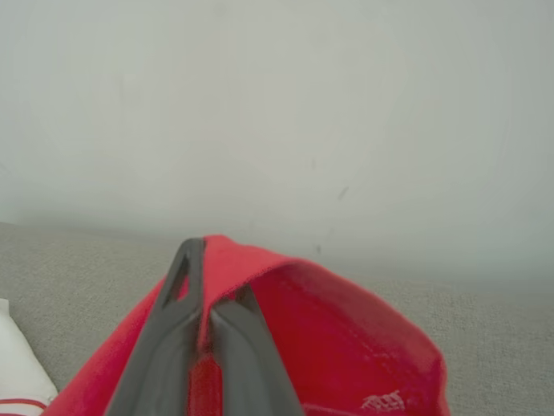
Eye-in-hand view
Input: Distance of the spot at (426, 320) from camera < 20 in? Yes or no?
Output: Yes.
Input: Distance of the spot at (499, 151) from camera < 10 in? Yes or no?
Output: No.
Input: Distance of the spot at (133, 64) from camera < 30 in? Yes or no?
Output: Yes.
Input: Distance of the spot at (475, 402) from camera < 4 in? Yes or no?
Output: No.
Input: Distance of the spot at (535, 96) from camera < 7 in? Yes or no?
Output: No.
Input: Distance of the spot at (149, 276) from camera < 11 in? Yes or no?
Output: No.
